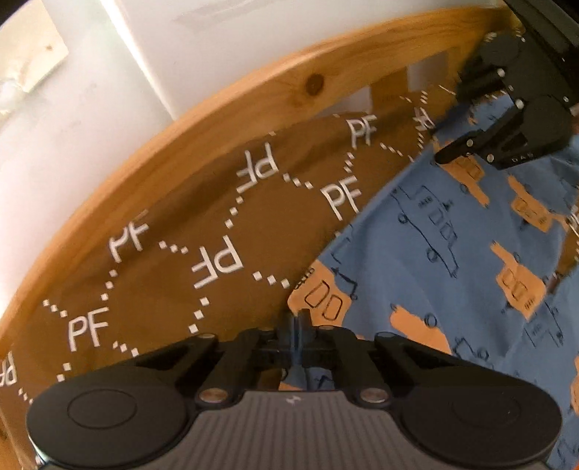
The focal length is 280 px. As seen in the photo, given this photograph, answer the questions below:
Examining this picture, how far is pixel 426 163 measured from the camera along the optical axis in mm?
243

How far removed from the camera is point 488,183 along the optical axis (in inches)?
8.84

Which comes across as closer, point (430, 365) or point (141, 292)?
point (430, 365)

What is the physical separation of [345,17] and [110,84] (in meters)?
0.262

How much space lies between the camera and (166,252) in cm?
18.0

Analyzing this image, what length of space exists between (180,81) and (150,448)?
267 mm

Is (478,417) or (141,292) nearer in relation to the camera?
(478,417)

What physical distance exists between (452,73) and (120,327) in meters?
0.453

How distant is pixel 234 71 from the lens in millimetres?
228

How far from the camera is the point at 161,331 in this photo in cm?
15.3

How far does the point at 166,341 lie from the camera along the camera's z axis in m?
0.150

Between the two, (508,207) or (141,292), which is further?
(508,207)

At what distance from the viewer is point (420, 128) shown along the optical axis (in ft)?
0.825

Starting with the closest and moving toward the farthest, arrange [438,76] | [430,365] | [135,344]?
[430,365]
[135,344]
[438,76]

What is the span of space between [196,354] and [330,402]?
0.148 feet

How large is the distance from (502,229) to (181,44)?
347 millimetres

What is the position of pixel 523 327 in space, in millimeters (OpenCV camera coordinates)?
(194, 74, 156)

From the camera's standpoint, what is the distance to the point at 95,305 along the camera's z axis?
0.149 m

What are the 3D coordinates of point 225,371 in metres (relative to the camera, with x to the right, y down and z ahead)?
(-0.018, 0.038, 0.068)

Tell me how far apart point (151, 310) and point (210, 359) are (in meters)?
0.101

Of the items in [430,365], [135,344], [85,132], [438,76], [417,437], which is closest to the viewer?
[417,437]

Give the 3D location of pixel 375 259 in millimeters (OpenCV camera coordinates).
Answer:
(64, 18, 198)

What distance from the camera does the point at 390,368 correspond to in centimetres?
7.2
